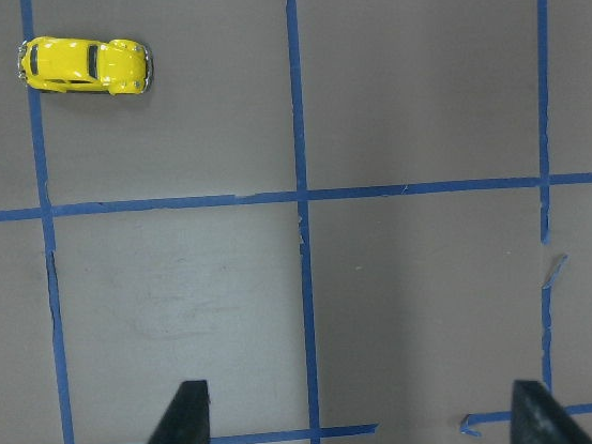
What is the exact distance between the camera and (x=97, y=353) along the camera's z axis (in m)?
0.49

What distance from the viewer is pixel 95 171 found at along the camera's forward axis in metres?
0.48

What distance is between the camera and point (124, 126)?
0.47 m

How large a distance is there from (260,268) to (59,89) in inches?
9.63

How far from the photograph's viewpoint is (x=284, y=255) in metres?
0.49

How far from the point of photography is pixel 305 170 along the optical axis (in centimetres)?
47.9

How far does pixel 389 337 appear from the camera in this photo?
496 mm

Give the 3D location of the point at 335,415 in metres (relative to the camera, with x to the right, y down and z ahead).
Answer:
(0.040, 0.195, 0.502)

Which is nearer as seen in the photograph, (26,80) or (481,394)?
(26,80)

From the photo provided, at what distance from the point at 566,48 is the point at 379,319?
32.3cm

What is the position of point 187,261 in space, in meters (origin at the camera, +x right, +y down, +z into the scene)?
(-0.104, 0.038, 0.486)

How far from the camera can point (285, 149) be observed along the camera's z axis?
18.78 inches

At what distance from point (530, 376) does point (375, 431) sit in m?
0.17

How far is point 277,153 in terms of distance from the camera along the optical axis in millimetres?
477

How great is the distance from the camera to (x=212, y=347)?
49.4cm

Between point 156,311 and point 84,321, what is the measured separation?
70 millimetres

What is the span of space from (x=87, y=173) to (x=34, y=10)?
15.7 centimetres

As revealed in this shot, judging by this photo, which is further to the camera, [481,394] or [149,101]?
[481,394]

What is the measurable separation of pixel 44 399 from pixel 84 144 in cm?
25.1

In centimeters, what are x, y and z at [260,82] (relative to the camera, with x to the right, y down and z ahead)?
(-3.3, -13.2, 47.1)
